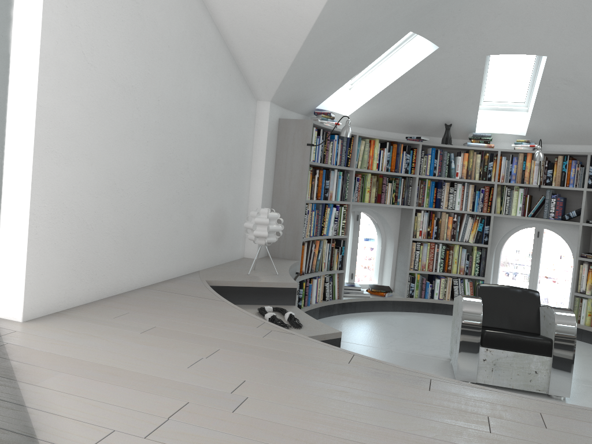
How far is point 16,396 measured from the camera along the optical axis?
162cm

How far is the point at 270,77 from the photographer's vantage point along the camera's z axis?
4.39m

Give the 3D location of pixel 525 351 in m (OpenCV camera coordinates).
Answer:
(1.73, 1.09, 3.87)

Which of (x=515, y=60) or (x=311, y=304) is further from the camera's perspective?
(x=515, y=60)

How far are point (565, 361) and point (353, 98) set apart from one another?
11.2 feet

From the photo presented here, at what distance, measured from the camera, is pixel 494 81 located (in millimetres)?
18287

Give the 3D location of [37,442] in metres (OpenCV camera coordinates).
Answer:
(-0.69, 0.63, 1.37)

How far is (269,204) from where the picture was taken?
501cm

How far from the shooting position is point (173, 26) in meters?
3.31

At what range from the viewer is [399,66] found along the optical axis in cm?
543

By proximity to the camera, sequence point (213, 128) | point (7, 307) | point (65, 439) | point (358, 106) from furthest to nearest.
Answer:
point (358, 106), point (213, 128), point (7, 307), point (65, 439)

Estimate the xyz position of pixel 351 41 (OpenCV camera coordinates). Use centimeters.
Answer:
(47, -138, 429)

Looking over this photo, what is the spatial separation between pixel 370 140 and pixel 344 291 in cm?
178

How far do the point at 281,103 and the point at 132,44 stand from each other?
2173mm

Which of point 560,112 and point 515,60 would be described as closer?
point 560,112

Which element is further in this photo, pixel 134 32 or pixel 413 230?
pixel 413 230

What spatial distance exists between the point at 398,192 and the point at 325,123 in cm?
137

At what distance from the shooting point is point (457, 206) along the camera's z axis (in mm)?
6235

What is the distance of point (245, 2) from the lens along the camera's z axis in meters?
3.58

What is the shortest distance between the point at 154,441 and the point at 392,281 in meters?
5.34

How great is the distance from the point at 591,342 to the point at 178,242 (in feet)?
15.0

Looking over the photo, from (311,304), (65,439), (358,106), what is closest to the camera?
(65,439)

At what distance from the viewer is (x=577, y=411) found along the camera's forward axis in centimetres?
191
